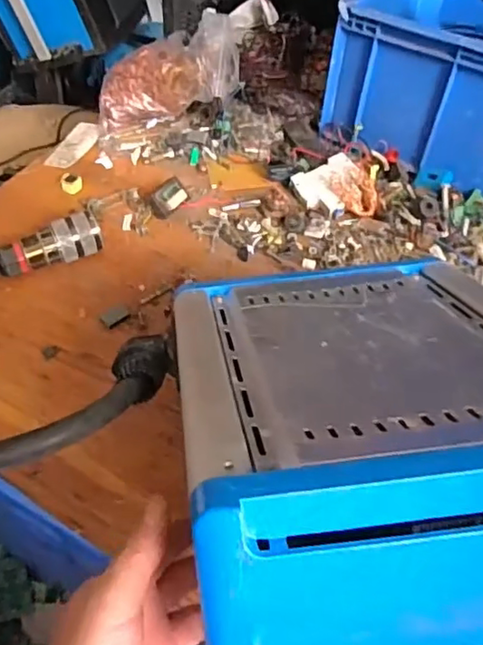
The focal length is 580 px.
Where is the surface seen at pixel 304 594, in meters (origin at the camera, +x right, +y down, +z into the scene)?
(0.023, 0.105, 0.248)

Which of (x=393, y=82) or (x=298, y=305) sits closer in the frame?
(x=298, y=305)

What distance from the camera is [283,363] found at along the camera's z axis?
35.2 centimetres

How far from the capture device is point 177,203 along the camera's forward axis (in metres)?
0.65

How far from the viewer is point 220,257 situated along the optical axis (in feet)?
2.08

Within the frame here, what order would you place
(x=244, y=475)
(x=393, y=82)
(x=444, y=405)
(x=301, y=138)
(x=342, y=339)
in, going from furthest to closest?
(x=301, y=138)
(x=393, y=82)
(x=342, y=339)
(x=444, y=405)
(x=244, y=475)

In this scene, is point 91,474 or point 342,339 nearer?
point 342,339

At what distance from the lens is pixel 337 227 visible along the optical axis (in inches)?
26.18

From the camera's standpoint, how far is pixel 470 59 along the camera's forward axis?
58.4 cm

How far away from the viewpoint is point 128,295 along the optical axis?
0.60 meters

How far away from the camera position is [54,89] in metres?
1.38

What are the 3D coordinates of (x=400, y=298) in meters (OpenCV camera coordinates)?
(0.108, -0.019, 0.414)

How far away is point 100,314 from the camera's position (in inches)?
22.67

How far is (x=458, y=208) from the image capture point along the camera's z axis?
0.66m

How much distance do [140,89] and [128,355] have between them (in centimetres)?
46.1

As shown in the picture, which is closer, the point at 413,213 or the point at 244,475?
the point at 244,475

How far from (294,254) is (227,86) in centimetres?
22.6

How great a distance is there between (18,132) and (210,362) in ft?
3.38

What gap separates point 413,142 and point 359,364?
43.8 centimetres

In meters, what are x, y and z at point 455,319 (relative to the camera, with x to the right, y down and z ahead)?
(0.131, -0.004, 0.375)

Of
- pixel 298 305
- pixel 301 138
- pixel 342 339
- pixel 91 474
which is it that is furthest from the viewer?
pixel 301 138

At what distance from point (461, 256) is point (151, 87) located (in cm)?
42.0

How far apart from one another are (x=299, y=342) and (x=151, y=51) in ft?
1.78
